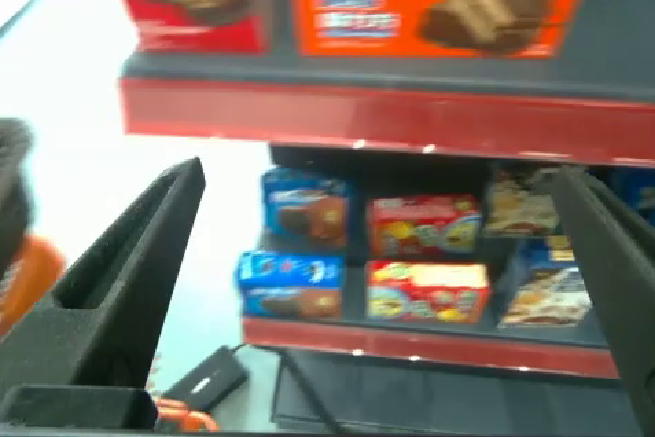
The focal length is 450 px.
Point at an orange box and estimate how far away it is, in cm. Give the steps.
Pixel: (389, 3)
Edges: (295, 4), (577, 4)
Apparent size = 577 - 295 = 282 px
Actual size ≈ 15.2 cm
Depth = focal length * actual size / apparent size = 450 * 15.2 / 282 = 24.3 cm
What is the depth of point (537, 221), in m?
0.562
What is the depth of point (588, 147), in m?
0.257
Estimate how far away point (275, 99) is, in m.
0.254
